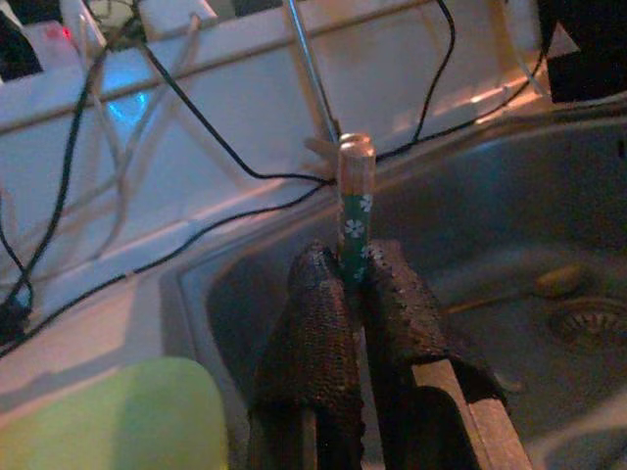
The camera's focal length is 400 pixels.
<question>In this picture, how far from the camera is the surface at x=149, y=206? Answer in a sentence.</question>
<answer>Measured from the camera, the surface at x=149, y=206 is 18.5 inches away.</answer>
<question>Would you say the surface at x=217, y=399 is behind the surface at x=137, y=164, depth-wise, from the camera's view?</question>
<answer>Nope</answer>
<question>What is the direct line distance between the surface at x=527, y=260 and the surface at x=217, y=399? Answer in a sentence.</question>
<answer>The estimated distance from the surface at x=217, y=399 to the surface at x=527, y=260 is 19.2 inches.</answer>
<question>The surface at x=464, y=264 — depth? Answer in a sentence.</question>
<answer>The distance between the lens and the surface at x=464, y=264 is 21.8 inches.</answer>
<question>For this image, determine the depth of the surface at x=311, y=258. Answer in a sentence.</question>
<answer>The surface at x=311, y=258 is at a depth of 3.6 inches.</answer>
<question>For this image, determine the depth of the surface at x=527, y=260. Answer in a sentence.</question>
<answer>From the lens, the surface at x=527, y=260 is about 20.9 inches away.</answer>
